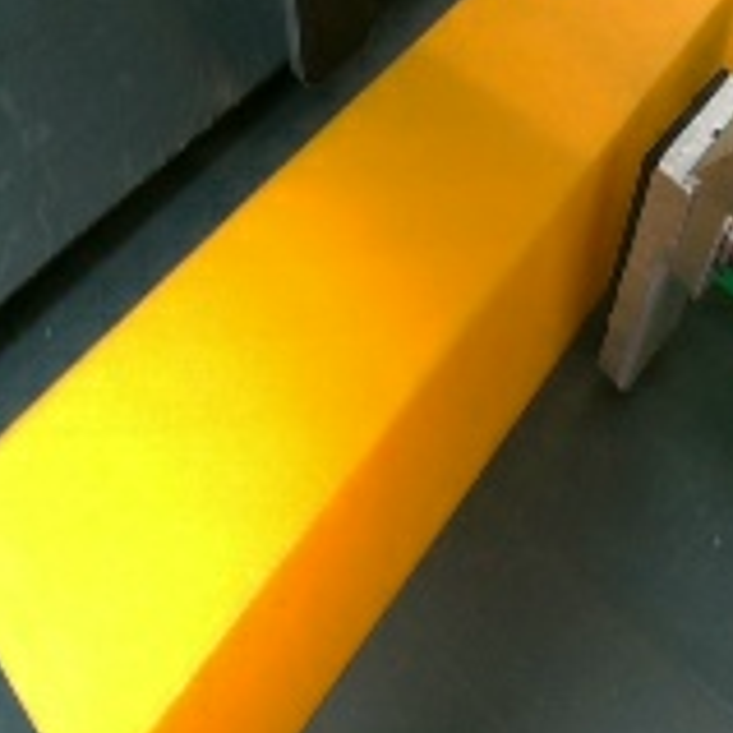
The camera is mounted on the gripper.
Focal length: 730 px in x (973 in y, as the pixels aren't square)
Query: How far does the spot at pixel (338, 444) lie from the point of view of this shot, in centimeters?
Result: 9.0 centimeters
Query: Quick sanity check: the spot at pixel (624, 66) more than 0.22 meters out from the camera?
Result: nope
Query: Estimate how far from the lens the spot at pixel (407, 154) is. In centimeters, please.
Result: 11.3 centimeters
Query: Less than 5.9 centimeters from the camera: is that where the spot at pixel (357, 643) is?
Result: nope
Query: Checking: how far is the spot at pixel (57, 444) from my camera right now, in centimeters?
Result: 9.4 centimeters
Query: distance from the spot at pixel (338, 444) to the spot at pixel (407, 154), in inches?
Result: 1.6 inches
